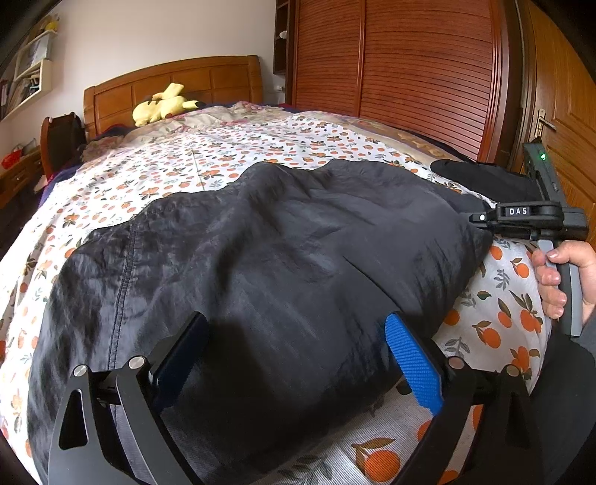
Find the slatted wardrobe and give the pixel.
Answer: [410, 75]
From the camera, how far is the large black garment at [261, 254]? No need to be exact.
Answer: The camera is 163 mm from the large black garment at [261, 254].
